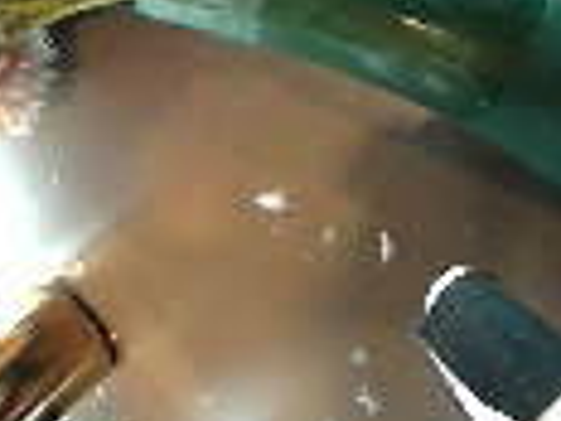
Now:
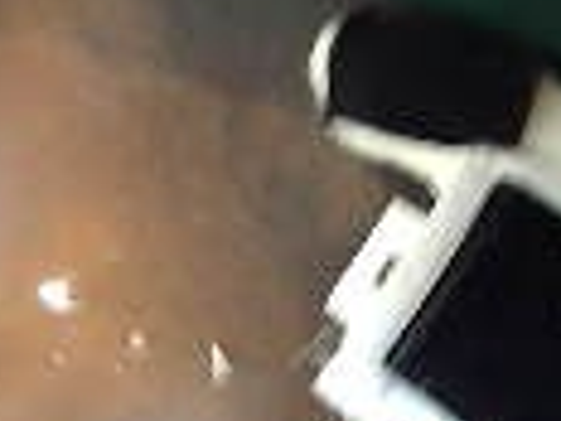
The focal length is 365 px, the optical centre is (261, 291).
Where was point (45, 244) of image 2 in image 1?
[248, 168]
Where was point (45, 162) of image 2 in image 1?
[263, 112]
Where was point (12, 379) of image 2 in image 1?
[197, 278]
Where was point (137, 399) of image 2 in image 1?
[308, 280]
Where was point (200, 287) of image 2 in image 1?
[368, 192]
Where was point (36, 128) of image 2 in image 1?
[257, 89]
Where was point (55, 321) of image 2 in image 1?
[252, 224]
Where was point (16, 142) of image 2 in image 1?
[239, 99]
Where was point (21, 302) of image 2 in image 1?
[225, 212]
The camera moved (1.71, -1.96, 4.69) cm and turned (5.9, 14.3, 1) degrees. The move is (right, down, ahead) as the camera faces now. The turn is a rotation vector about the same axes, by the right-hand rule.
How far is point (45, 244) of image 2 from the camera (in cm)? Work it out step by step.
Match in image 1: (248, 168)
Lens distortion: too large to triangulate
Estimated depth ≈ 7.9 cm
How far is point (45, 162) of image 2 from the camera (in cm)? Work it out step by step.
Match in image 1: (263, 112)
Lens distortion: too large to triangulate
Estimated depth ≈ 6.9 cm
